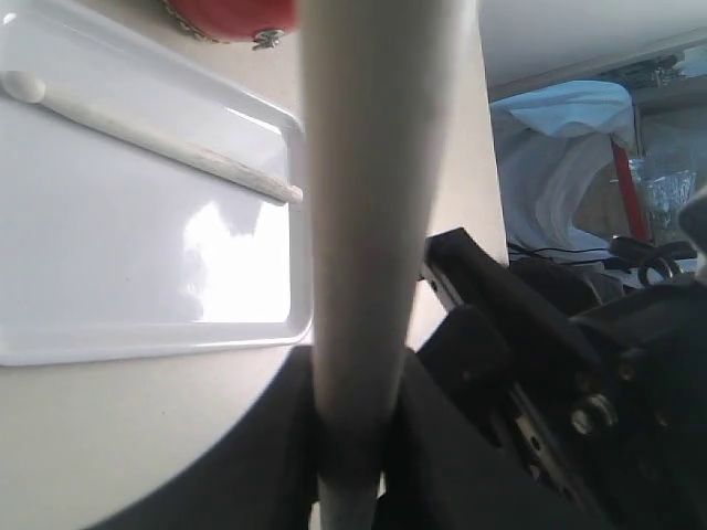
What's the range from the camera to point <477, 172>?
roughly 86.1 centimeters
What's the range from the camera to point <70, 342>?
roughly 28.1 centimeters
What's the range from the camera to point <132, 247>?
roughly 32.2 centimeters
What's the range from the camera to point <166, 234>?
roughly 34.4 centimeters
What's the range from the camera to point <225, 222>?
roughly 38.9 centimeters
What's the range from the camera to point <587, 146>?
roughly 163.1 centimeters
